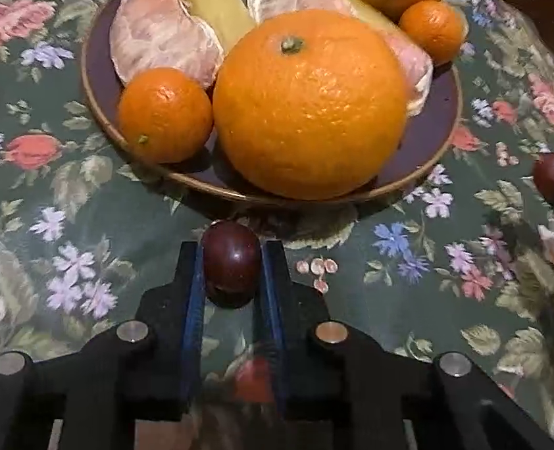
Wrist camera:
- closer to camera (the spot at (137, 383) vs the brown round plate at pixel (443, 124)): The spot at (137, 383).
- point-to-point distance the spot at (333, 273)–the brown round plate at pixel (443, 124): 8.7 cm.
- measured depth of the spot at (145, 259): 13.9 cm.
